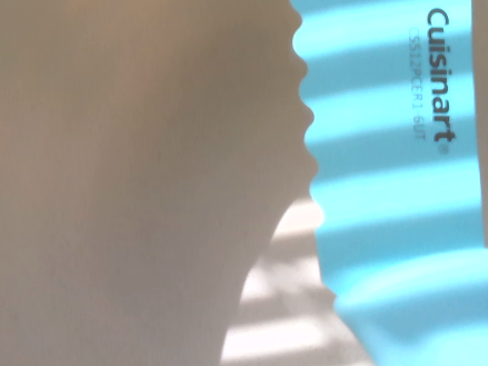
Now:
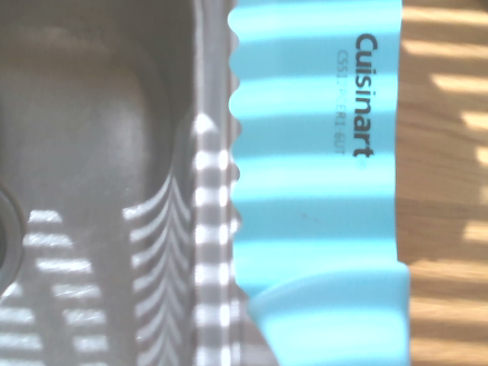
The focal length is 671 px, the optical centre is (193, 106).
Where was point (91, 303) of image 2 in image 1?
out of view
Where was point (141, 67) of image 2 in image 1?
out of view
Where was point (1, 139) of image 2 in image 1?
out of view
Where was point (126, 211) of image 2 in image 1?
out of view
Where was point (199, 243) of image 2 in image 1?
out of view
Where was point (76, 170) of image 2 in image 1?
out of view
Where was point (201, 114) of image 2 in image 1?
out of view
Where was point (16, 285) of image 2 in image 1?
out of view
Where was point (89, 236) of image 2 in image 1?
out of view
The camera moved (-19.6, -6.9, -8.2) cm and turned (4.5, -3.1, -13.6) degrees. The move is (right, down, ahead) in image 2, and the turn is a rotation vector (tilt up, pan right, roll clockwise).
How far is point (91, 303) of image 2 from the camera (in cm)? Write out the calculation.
In image 1: out of view, so can't triangulate
Estimated depth ≈ 49.2 cm
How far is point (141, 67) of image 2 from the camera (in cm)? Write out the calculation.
In image 1: out of view, so can't triangulate
Estimated depth ≈ 52.8 cm
